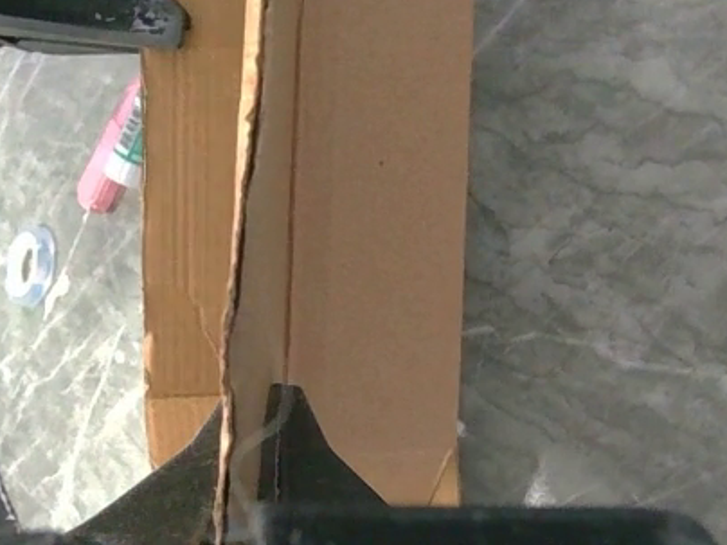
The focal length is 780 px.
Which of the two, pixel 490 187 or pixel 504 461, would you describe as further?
pixel 490 187

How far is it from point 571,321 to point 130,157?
23.9 centimetres

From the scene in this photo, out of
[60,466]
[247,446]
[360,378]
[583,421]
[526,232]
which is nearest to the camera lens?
[247,446]

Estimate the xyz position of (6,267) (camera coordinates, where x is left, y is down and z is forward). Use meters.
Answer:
(0.234, -0.004, 0.494)

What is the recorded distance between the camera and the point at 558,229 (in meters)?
0.238

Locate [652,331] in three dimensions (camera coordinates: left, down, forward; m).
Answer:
(-0.077, 0.016, 0.215)

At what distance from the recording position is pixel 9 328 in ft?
1.559

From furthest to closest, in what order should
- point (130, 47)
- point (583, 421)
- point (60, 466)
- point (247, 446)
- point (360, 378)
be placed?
1. point (60, 466)
2. point (130, 47)
3. point (583, 421)
4. point (360, 378)
5. point (247, 446)

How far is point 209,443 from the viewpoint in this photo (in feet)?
0.346

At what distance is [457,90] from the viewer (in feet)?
0.665

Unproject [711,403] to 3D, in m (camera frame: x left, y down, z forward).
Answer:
(-0.087, 0.033, 0.203)

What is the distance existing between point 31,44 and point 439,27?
6.82 inches

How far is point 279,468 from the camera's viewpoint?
9.7 centimetres

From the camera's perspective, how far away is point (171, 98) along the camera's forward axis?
28.2 cm

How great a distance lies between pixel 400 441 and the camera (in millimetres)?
198

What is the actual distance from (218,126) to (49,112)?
0.255 m

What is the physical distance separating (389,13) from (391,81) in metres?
0.016

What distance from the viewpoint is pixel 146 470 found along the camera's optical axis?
356 mm

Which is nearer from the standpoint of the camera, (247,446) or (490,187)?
(247,446)

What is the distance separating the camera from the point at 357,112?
0.618 feet

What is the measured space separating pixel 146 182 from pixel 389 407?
14.4cm

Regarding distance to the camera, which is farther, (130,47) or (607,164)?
(130,47)

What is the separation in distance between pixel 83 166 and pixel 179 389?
0.211 meters
